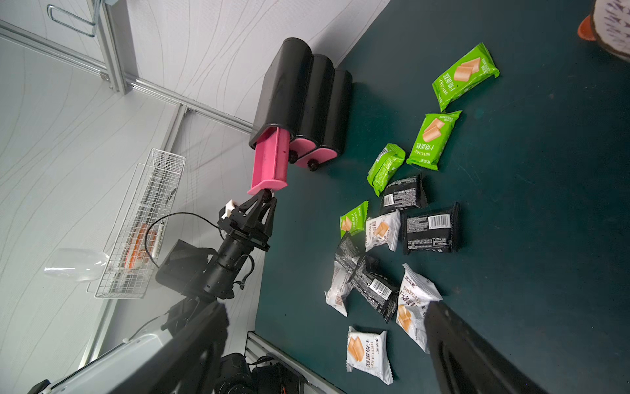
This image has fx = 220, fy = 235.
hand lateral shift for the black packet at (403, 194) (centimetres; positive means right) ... 11.7
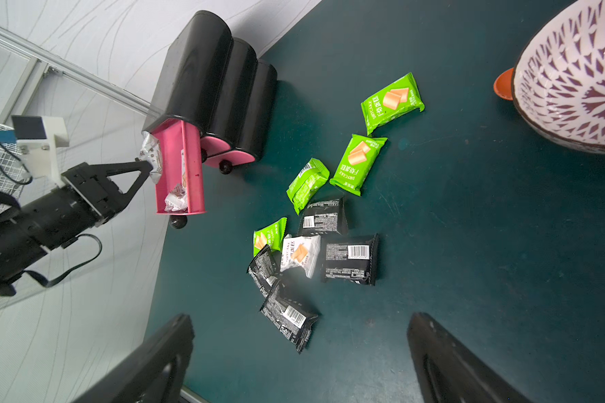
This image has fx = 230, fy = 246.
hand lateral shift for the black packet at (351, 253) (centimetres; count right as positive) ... 6.7
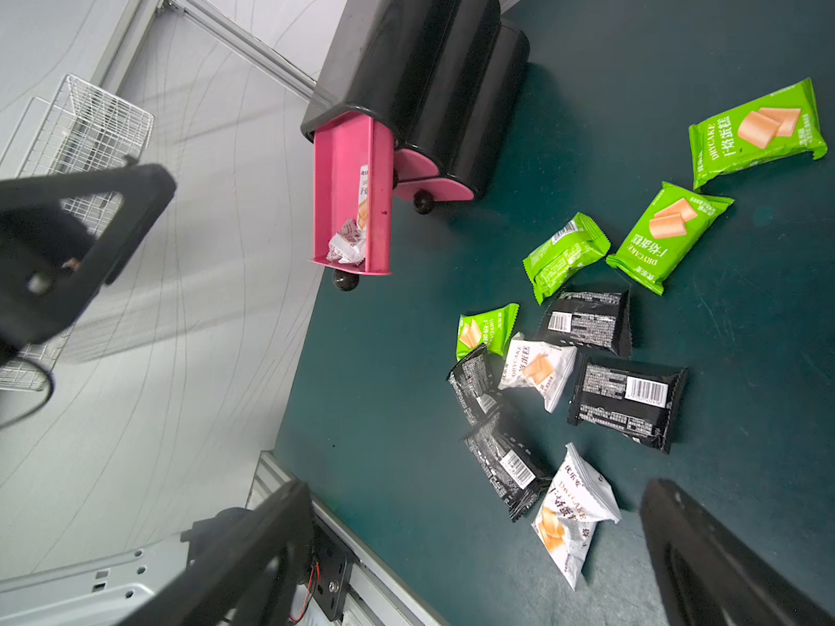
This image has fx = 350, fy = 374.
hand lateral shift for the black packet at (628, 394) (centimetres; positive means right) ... 11.6
